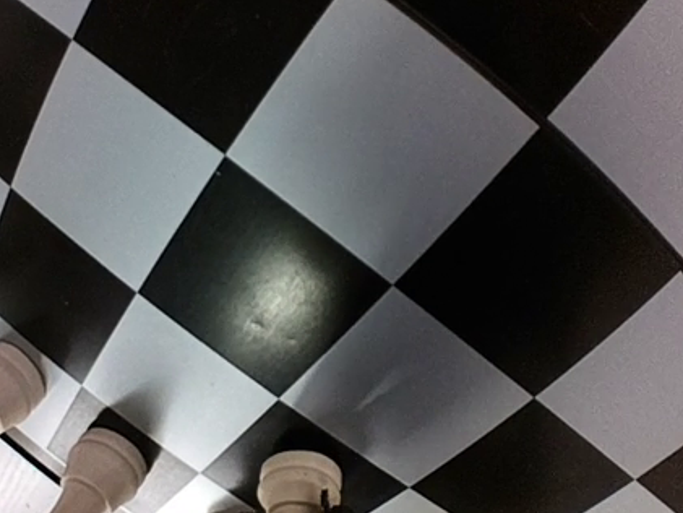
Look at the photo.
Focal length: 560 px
Q1. Estimate depth: point x=229, y=187. (in millimeters)
A1. 82

Q2. How far apart are point x=502, y=312 and point x=229, y=187 in real space, point to point? (in millimeters)
A2. 45

Q3. camera to point x=398, y=15 distance pls
(in millimeters)
A3. 67

Q4. Is point x=502, y=312 nearer the camera than point x=77, y=408 is?
A4. yes

